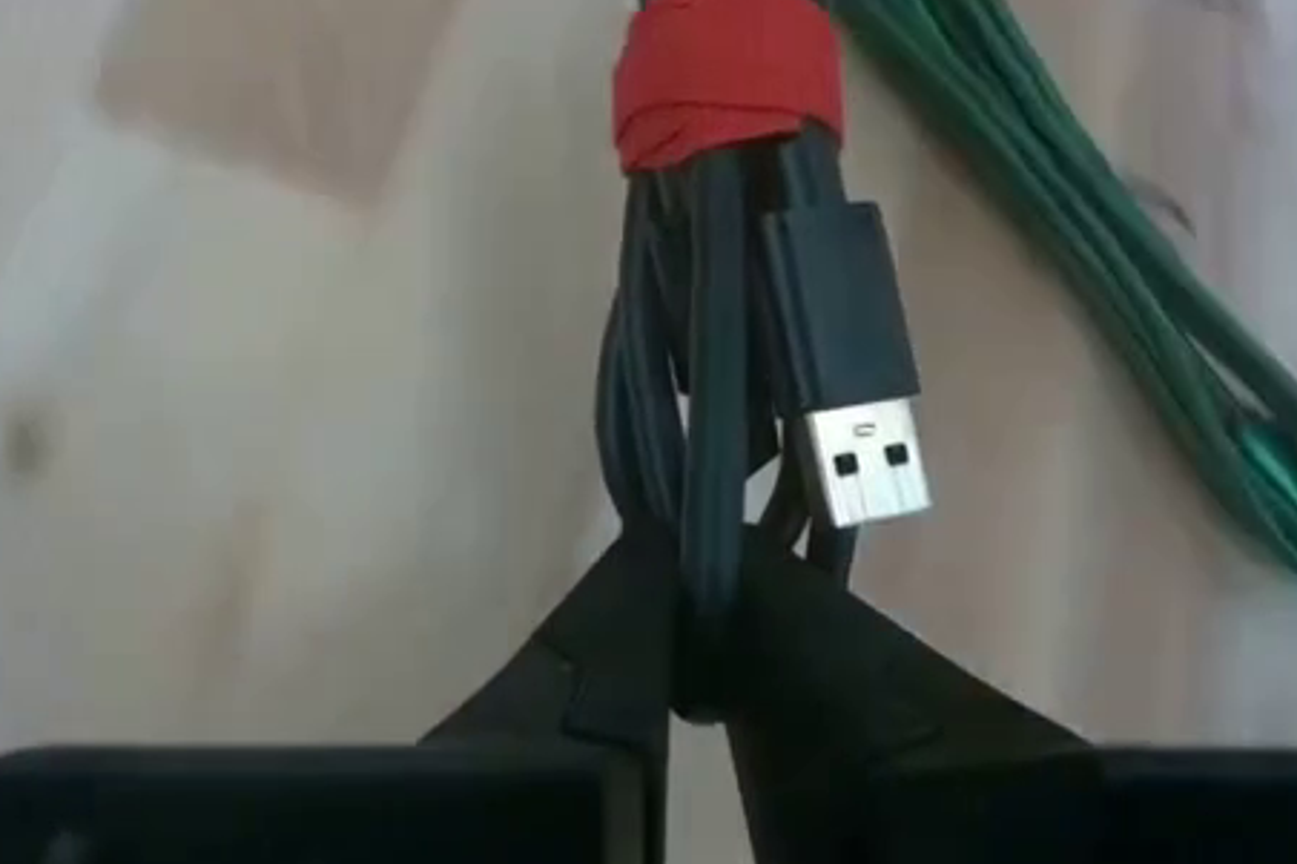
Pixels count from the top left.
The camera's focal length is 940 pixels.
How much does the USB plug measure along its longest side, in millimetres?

33

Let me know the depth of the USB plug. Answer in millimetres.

97

